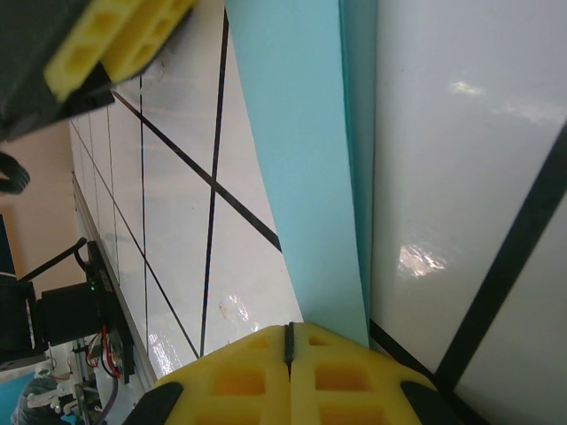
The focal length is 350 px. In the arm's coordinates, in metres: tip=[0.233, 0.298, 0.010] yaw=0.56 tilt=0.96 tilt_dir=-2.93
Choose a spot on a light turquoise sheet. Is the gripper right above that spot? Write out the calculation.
Light turquoise sheet: pixel (286, 40)
Where the gripper would land: (312, 336)
Gap right in the image ≈ 0.002 m
Gap up in the image ≈ 0.075 m
Image right, in the arm's axes = (cos(yaw), sin(yaw)) = (cos(0.56), sin(0.56)) = (0.847, 0.531)
Image up, in the arm's axes = (-sin(yaw), cos(yaw)) = (-0.531, 0.847)
Move = gap right × image right + gap up × image up = 0.002 × (0.847, 0.531) + 0.075 × (-0.531, 0.847) = (-0.038, 0.065) m
New position = tip + move = (0.233, 0.298) + (-0.038, 0.065) = (0.195, 0.363) m
Distance to move = √((-0.038)² + 0.065²) = 0.075 m
Lined up (within 0.02 m)? 0.075 ≥ 0.02, so no
